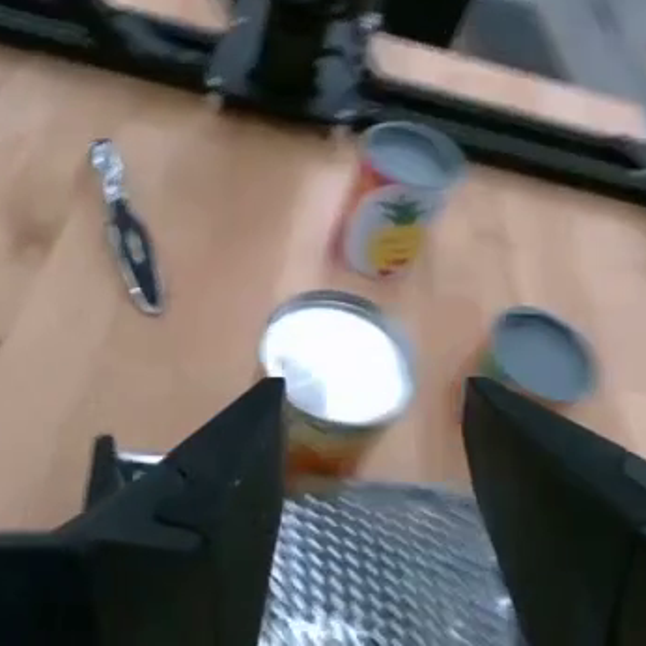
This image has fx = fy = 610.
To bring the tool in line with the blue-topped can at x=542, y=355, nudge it right.
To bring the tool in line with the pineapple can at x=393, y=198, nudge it right.
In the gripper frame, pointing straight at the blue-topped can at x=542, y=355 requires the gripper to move down.
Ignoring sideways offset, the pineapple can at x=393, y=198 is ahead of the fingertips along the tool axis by 27.2 cm.
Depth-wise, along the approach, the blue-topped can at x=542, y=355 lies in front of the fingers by 21.2 cm.
